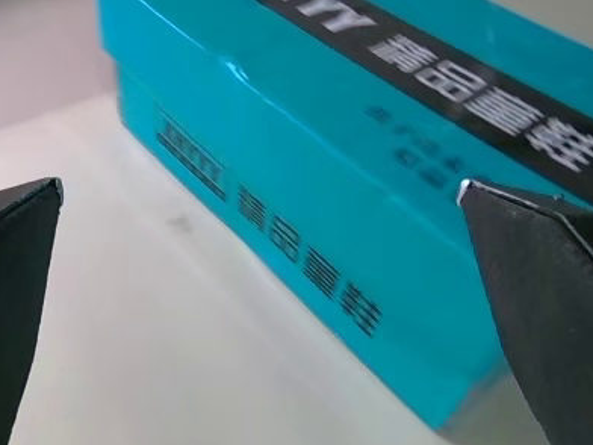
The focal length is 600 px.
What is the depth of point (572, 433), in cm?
7.3
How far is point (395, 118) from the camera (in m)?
0.173
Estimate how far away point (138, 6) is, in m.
0.220
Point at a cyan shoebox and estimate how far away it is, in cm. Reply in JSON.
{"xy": [319, 85], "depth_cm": 18.4}
